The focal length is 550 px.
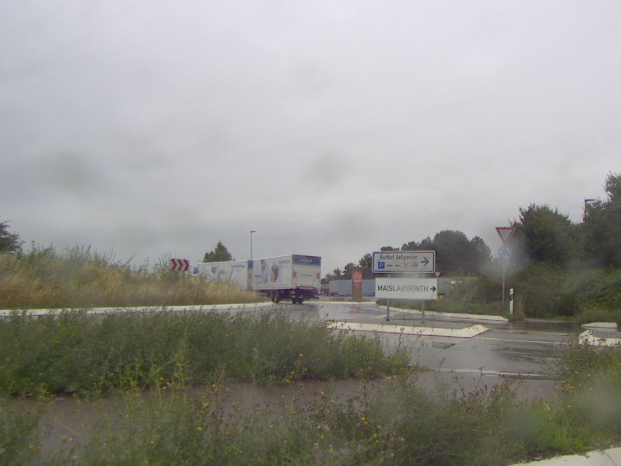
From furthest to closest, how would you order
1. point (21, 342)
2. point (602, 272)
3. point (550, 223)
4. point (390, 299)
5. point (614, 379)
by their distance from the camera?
point (550, 223)
point (390, 299)
point (602, 272)
point (21, 342)
point (614, 379)

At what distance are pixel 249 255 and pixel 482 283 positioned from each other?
81.0 ft

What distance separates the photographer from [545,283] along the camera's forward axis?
27.2 metres

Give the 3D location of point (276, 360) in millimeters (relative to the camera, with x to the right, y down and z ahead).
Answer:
(-421, 1552, 6826)

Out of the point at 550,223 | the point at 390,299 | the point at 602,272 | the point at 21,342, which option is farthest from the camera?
the point at 550,223

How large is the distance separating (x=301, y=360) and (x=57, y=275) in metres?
17.7

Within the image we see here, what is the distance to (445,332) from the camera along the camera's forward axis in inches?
535

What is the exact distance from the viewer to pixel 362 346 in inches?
299

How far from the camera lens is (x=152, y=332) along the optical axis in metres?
6.42

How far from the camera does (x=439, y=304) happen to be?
2498 cm

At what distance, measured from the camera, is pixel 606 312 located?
1935cm

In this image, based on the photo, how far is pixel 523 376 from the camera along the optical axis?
7.36 m

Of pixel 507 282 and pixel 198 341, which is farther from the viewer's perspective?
pixel 507 282

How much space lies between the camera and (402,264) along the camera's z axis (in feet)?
51.9

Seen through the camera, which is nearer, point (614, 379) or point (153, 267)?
point (614, 379)

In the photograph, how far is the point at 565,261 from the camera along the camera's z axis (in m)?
34.4

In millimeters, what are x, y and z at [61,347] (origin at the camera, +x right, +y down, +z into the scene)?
(-2866, 1278, 6370)

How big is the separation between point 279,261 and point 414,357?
34.7 m

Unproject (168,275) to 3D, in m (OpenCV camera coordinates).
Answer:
(-6.68, 1.96, 26.01)

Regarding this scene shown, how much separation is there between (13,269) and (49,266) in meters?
2.07

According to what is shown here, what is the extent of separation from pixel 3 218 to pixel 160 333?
34.5 metres

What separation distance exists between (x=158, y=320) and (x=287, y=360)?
2009 mm

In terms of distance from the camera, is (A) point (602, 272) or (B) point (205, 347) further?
(A) point (602, 272)
